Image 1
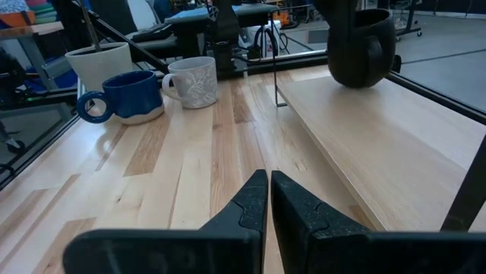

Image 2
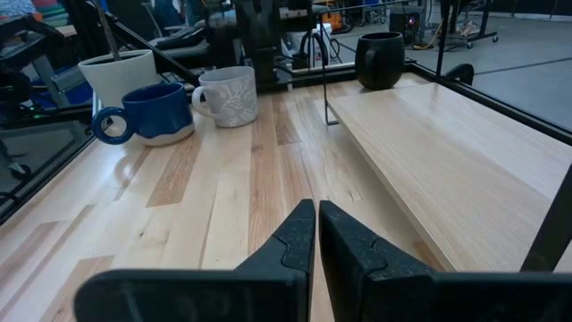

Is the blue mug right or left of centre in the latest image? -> Left.
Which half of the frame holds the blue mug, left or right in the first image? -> Left.
